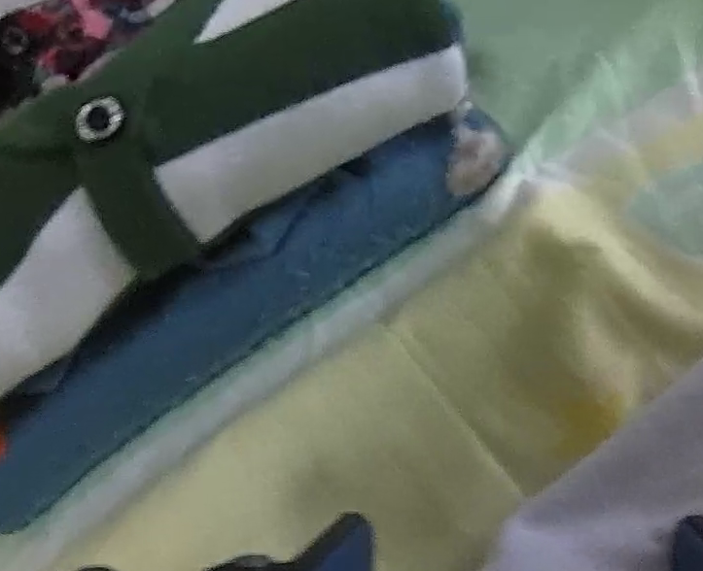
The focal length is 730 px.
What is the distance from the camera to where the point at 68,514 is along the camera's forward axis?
23.1cm

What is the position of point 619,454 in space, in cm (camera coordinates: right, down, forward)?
(5.9, 3.8, 15.1)

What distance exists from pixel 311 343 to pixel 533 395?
2.93 inches

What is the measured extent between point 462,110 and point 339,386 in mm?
94

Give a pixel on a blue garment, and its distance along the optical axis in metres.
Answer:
(266,330), 0.230 metres

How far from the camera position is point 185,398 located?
0.237 m

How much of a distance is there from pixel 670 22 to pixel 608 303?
0.146 metres

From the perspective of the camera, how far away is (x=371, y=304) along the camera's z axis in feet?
0.747

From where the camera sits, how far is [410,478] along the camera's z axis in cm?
18.9

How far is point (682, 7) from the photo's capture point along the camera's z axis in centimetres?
26.8

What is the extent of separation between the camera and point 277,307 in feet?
0.740

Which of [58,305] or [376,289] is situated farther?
[376,289]

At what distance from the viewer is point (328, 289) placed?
230 mm

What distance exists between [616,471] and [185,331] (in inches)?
5.27

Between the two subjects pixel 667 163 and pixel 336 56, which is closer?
pixel 336 56

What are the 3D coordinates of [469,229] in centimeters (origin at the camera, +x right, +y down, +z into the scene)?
(3.7, -1.8, 22.9)

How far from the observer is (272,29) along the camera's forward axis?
0.183 meters

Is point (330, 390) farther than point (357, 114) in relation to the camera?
Yes
